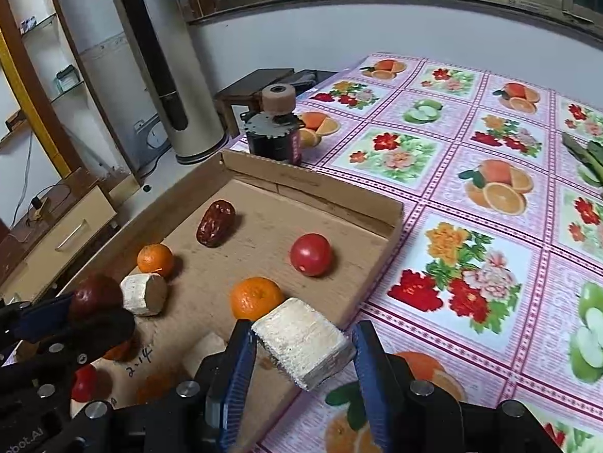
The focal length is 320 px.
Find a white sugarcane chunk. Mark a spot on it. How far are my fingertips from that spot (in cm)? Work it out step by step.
Where the fingertips would meet: pixel (304, 334), depth ≈ 12.9 cm
White sugarcane chunk: pixel (303, 344), depth ≈ 10.2 cm
Ahead = object depth - fingertip depth = 10.2 - 12.9 = -2.7 cm
Right of the fingertips ≈ -0.1 cm
Down from the fingertips ≈ -0.4 cm
Straight-line distance = √(ahead² + right² + down²) = √((-2.7)² + (-0.1)² + (-0.4)²) = 2.7 cm
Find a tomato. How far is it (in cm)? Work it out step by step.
Position in the image: (312, 256)
Opposite edges: (296, 239), (327, 270)
Size in the image = √((327 - 296)² + (270 - 239)²) = 44 px
True size ≈ 3.1 cm
Distance from the camera = focal length · true size / size in the image = 320 · 3.1 / 44 = 22.5 cm
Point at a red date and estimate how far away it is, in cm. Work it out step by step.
Position in the image: (217, 221)
Opposite edges: (205, 246), (227, 202)
Size in the image = √((227 - 205)² + (246 - 202)²) = 49 px
True size ≈ 4.3 cm
Distance from the camera = focal length · true size / size in the image = 320 · 4.3 / 49 = 28.1 cm
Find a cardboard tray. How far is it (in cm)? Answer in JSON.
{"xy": [281, 202], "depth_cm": 30.1}
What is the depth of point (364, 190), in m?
0.24
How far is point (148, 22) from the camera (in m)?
1.22
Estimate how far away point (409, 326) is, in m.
0.20
